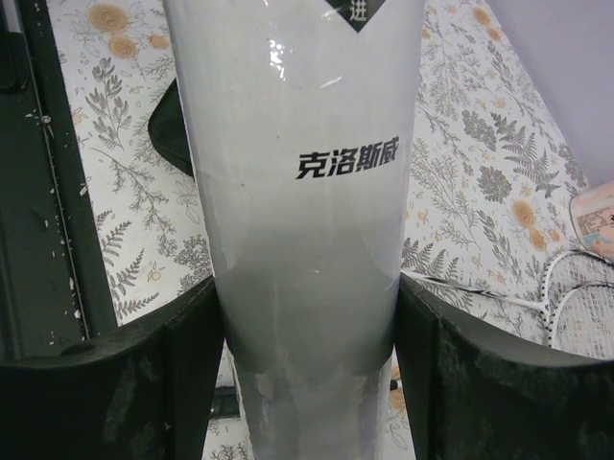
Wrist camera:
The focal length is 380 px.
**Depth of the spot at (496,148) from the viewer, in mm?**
556 millimeters

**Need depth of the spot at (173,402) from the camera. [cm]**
9.0 centimeters

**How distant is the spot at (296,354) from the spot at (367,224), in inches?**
1.7 inches

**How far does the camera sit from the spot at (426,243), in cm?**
45.1 centimeters

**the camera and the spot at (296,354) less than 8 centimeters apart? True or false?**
false

